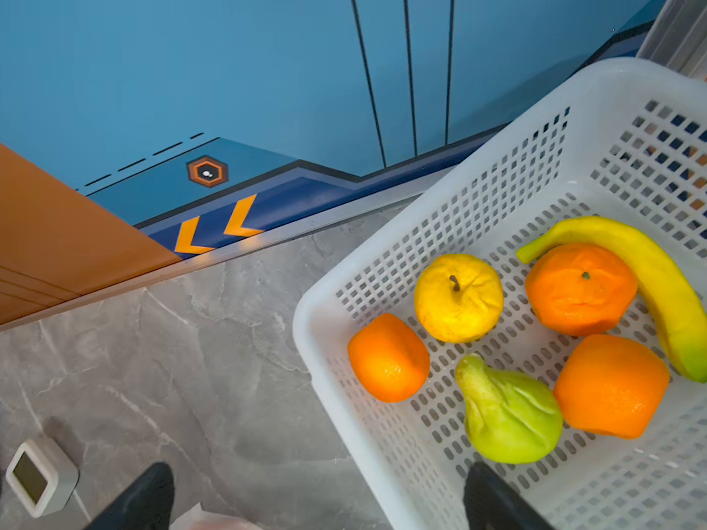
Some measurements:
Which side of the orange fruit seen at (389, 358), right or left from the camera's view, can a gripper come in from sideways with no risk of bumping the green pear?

Left

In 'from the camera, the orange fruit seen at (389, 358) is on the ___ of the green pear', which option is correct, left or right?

Left

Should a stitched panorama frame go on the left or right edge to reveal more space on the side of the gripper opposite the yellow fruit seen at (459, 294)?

Left

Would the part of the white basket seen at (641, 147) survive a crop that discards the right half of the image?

No

